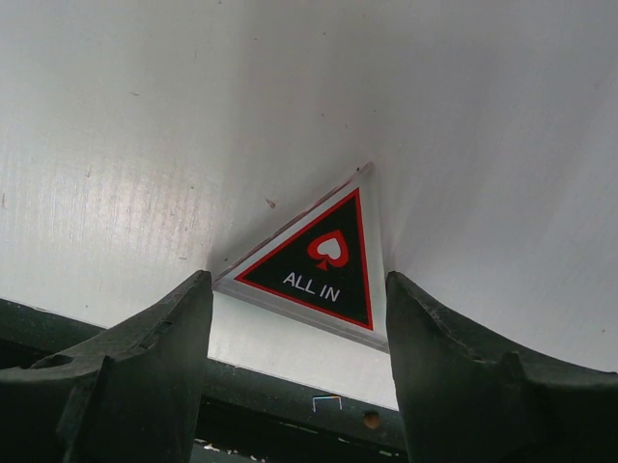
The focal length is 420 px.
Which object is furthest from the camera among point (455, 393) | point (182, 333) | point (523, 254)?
point (523, 254)

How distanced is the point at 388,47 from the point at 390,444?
0.518 ft

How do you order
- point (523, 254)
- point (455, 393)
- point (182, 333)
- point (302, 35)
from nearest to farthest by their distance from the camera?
point (455, 393), point (182, 333), point (302, 35), point (523, 254)

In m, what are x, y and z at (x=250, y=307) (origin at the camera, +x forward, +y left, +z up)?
(0.158, 0.022, -0.029)

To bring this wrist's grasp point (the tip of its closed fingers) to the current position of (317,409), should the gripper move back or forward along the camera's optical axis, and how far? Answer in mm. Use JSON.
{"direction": "forward", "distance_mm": 25}

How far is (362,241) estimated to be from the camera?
146 mm

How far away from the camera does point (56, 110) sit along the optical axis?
5.34 inches

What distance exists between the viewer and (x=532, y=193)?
0.141 metres

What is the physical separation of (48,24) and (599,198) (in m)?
0.188

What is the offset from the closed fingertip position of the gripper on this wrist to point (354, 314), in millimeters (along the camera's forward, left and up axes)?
(6, -20, -14)

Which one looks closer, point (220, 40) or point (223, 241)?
point (220, 40)

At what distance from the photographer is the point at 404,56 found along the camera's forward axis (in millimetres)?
128

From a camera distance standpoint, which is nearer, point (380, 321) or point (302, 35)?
point (302, 35)

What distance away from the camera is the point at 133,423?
7.5 cm

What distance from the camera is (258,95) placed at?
0.435ft

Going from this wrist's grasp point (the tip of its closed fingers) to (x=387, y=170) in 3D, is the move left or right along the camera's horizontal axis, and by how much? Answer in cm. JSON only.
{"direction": "right", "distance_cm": 2.9}

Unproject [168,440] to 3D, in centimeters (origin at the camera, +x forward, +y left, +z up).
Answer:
(9.4, 3.2, -4.8)

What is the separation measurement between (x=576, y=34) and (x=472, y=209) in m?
0.061

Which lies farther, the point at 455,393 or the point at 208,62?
the point at 208,62

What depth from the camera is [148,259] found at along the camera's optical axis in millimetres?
153

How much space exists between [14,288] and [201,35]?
4.67 inches

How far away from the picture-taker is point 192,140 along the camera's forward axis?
5.43 inches

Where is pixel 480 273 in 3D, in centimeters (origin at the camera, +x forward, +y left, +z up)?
(15.1, -6.2, -1.5)

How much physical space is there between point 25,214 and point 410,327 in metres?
0.138

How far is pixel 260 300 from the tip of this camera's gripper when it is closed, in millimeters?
18

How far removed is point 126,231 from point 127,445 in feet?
0.301

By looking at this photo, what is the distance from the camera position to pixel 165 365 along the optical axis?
9.2cm
